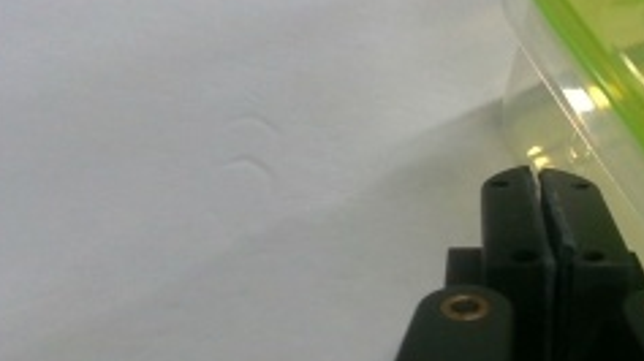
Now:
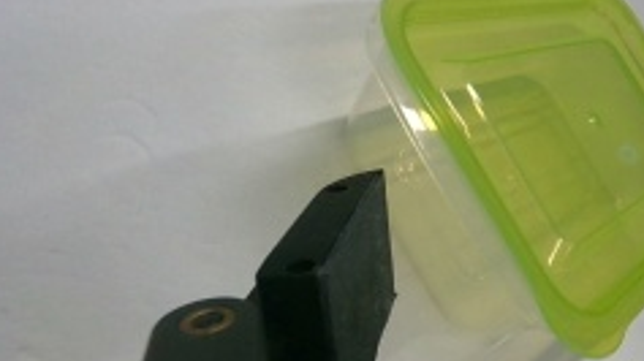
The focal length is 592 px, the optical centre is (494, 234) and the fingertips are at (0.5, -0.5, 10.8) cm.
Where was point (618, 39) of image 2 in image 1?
out of view
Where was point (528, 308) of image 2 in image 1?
out of view
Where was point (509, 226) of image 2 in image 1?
out of view
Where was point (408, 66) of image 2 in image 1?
[563, 19]
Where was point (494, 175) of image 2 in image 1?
out of view
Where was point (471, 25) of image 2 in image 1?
out of view
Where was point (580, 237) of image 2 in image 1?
out of view
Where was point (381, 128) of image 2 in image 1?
[543, 108]
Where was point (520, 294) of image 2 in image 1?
out of view
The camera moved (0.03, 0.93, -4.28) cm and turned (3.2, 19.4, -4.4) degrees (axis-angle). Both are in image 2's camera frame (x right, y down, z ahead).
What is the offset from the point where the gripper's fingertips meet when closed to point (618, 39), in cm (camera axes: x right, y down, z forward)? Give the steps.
Same point in image 1: out of view, so can't triangulate
Depth by eye ≈ 24.4 cm
Right of the camera = (x - centre x) · depth / focal length = (618 - 494) · 24.4 / 592 = 5.1 cm
Down from the camera = (y - centre y) · depth / focal length = (39 - 234) · 24.4 / 592 = -8.0 cm
From the fingertips = (right, down, depth) - fingertips = (5.1, -8.0, 24.4) - (0.5, -0.5, 10.8) = (4.6, -7.5, 13.6) cm
If I closed now, would that point be between the fingertips? no
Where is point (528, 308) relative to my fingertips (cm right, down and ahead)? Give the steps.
Same point in image 1: out of view, so can't triangulate
Depth by eye ≈ 14.4 cm
Right of the camera = (x - centre x) · depth / focal length = (528 - 494) · 14.4 / 592 = 0.8 cm
Down from the camera = (y - centre y) · depth / focal length = (308 - 234) · 14.4 / 592 = 1.8 cm
From the fingertips = (right, down, depth) - fingertips = (0.8, 1.8, 14.4) - (0.5, -0.5, 10.8) = (0.3, 2.3, 3.6) cm
If I closed now, would that point be between the fingertips? no
